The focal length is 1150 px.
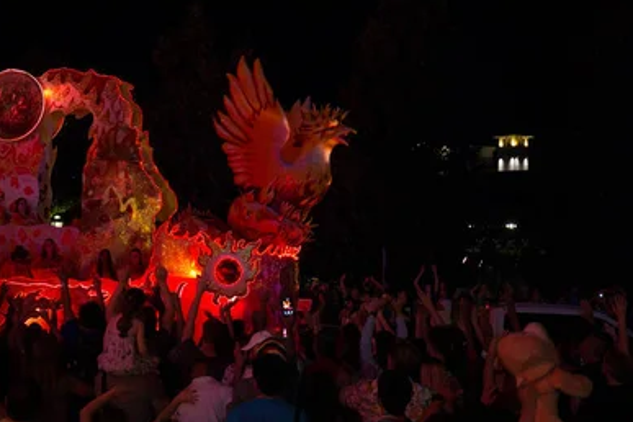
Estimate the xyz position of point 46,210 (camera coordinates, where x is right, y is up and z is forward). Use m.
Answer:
(-4.70, 0.01, 19.83)

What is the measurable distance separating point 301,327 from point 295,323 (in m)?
0.89

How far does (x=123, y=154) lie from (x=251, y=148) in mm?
2142

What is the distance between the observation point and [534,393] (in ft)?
16.7

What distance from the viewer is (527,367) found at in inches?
200

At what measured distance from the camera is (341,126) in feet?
60.9

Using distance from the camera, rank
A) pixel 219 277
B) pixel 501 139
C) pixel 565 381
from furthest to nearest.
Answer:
pixel 501 139, pixel 219 277, pixel 565 381

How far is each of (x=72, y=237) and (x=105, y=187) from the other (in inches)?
38.2

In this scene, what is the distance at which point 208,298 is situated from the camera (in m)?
17.4

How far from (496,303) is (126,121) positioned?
6728 mm

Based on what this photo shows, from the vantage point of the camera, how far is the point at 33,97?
19070mm

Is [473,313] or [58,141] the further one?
[58,141]

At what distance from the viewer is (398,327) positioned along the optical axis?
11693 millimetres

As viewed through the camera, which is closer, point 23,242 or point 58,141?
point 23,242

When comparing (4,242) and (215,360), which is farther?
(4,242)

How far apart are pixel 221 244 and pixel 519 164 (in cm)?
4959

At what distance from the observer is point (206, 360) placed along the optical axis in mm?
7578

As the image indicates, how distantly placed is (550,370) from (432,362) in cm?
199

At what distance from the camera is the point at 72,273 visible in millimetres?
18088

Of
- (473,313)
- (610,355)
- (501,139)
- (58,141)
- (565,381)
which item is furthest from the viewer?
(501,139)

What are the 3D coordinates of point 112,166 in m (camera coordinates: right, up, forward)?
(-3.33, 0.73, 18.58)

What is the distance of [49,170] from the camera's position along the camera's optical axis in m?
19.9

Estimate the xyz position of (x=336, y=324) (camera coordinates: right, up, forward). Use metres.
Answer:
(0.25, -1.48, 15.05)
